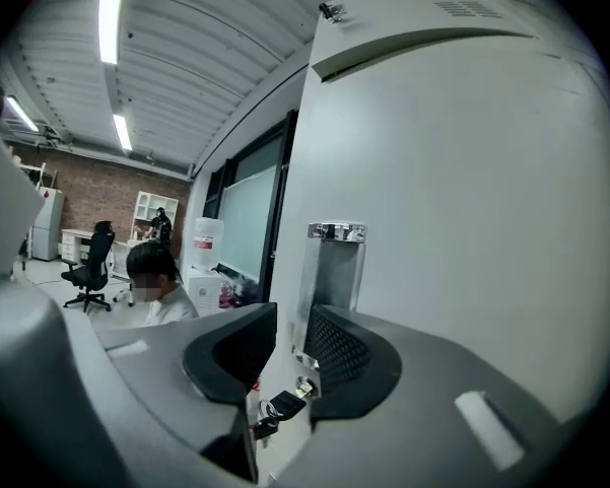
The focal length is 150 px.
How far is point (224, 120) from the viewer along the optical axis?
5.681 ft

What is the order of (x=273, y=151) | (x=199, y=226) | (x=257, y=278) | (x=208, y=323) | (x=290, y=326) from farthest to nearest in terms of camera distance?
(x=273, y=151), (x=257, y=278), (x=199, y=226), (x=290, y=326), (x=208, y=323)

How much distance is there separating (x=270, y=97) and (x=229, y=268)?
213.1 centimetres

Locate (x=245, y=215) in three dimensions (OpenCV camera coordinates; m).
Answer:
(-0.751, -0.354, 1.820)

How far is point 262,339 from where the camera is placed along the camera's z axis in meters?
0.087

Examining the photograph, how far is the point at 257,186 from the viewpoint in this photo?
1714mm

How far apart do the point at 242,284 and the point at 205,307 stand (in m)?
0.701

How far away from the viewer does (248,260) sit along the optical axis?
1647 millimetres

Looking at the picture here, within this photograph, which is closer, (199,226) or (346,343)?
(346,343)

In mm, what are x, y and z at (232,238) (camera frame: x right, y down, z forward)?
(-993, -63, 1988)

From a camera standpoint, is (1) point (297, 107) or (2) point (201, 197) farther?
(2) point (201, 197)

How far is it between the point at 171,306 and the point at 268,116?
1.973m

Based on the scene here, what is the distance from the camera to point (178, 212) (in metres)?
3.176

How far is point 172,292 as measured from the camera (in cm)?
53.1

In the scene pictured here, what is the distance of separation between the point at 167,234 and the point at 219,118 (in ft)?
8.163

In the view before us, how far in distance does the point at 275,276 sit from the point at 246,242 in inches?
67.87

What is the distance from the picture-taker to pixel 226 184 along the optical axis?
2.448m

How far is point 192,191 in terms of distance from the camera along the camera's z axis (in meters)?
3.149

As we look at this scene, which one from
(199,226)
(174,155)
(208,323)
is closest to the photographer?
(208,323)

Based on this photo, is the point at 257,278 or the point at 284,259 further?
the point at 257,278

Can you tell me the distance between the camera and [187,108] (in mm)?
1346

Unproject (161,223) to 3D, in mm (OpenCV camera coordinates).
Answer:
(-2877, -370, 2370)

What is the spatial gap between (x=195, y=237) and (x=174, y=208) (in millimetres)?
3162
